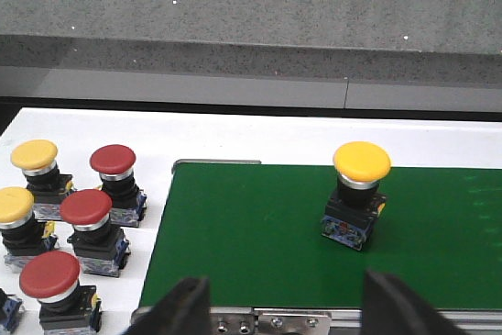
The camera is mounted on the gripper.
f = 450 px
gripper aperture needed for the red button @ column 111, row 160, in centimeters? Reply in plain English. The span of the red button @ column 111, row 160 from edge to edge is 3.7 centimeters.
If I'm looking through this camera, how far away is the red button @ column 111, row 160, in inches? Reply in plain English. From the viewpoint of this photo, the red button @ column 111, row 160 is 15.5 inches away.
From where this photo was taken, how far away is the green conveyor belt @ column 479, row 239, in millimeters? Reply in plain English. From where the picture was taken, the green conveyor belt @ column 479, row 239 is about 349 millimeters away.
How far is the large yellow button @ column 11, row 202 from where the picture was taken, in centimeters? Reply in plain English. The camera sees the large yellow button @ column 11, row 202 at a depth of 35.3 centimeters.
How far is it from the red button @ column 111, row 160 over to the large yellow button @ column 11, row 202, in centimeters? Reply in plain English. The distance of the red button @ column 111, row 160 from the large yellow button @ column 11, row 202 is about 8.2 centimeters.
